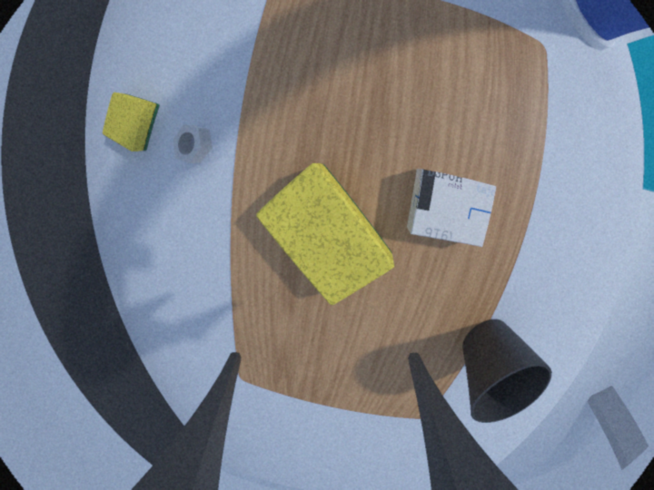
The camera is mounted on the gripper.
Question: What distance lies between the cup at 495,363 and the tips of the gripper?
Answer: 17.2 cm

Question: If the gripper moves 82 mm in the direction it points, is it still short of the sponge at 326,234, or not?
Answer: yes

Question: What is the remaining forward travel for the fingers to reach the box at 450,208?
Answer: 10.2 cm

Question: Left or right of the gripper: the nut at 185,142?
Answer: left

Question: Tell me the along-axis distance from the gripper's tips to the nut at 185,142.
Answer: 18.0 cm

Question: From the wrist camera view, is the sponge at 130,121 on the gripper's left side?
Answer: yes

